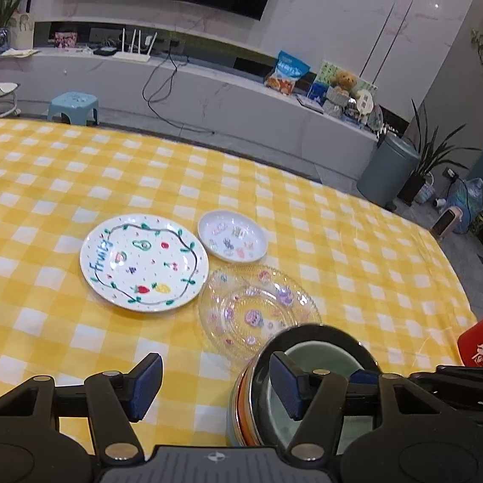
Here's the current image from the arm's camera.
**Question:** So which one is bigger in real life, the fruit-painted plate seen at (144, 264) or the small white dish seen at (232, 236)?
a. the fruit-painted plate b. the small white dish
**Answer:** a

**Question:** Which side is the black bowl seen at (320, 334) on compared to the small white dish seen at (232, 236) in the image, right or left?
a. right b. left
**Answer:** a

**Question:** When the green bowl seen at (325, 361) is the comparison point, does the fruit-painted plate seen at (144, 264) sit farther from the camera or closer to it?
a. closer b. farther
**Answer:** b

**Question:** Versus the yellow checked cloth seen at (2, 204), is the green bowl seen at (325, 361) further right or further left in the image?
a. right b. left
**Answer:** a

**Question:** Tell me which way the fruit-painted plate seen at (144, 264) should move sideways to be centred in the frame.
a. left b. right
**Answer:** b

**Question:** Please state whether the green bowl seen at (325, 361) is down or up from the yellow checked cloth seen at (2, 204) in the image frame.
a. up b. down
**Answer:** b

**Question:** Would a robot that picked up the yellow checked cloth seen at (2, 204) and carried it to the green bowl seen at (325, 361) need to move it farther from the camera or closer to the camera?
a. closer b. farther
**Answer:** a

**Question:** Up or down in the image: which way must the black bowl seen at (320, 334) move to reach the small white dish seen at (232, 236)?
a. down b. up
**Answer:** b

